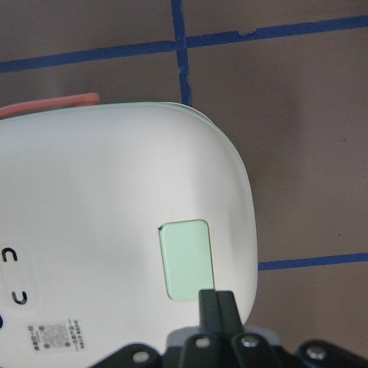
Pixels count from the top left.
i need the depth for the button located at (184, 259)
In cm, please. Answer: 18.5 cm
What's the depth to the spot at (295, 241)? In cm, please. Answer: 37.8 cm
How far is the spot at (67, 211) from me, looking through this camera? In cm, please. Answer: 18.0 cm
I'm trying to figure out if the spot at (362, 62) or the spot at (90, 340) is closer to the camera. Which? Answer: the spot at (90, 340)
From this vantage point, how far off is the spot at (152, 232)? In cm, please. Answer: 18.2 cm
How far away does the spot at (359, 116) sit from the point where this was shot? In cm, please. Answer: 34.1 cm
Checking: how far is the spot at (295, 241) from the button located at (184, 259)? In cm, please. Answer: 22.8 cm
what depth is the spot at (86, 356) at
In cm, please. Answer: 20.2 cm
